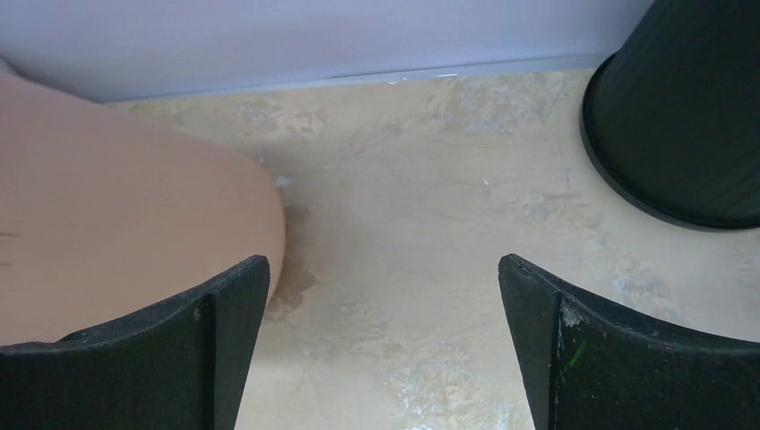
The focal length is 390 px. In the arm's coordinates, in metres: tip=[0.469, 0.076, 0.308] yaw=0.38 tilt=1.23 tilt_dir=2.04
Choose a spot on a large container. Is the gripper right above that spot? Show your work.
Large container: at (671, 100)
Going straight down, the gripper lands at: (448, 317)
Error right in the image ≈ 0.196 m
Error up in the image ≈ 0.154 m
Image right, in the arm's axes = (cos(yaw), sin(yaw)) = (cos(0.38), sin(0.38)) = (0.929, 0.371)
Image up, in the arm's axes = (-sin(yaw), cos(yaw)) = (-0.371, 0.929)
Move = error right × image right + error up × image up = 0.196 × (0.929, 0.371) + 0.154 × (-0.371, 0.929) = (0.125, 0.216) m
Goal = tip + move = (0.469, 0.076) + (0.125, 0.216) = (0.594, 0.292) m
Distance to move = √(0.125² + 0.216²) = 0.250 m
Lined up (within 0.02 m)? 0.250 ≥ 0.02, so no
